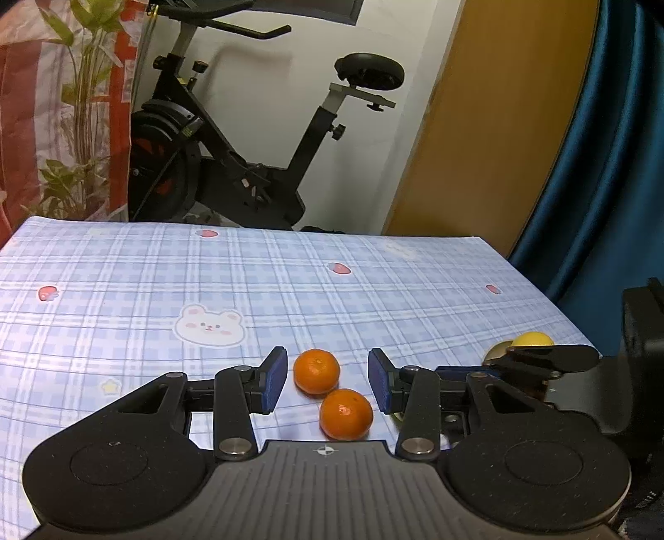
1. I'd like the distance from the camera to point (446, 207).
about 62.5 cm
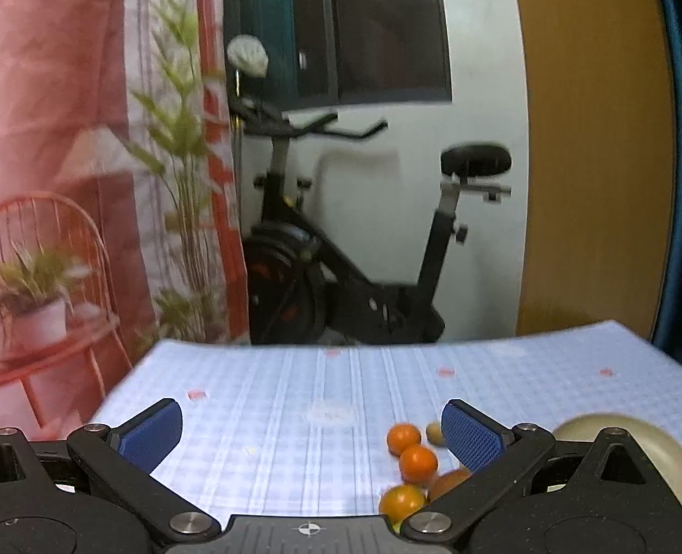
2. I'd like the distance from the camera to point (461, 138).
about 128.7 cm
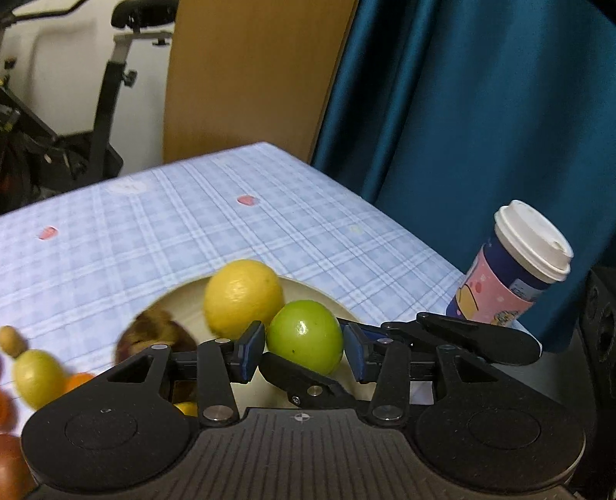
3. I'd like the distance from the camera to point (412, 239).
about 39.3 cm
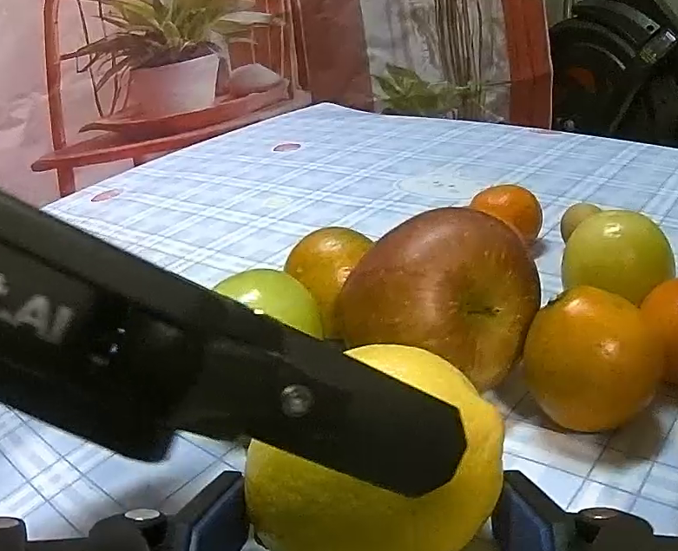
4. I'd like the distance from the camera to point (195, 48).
about 95.0 cm
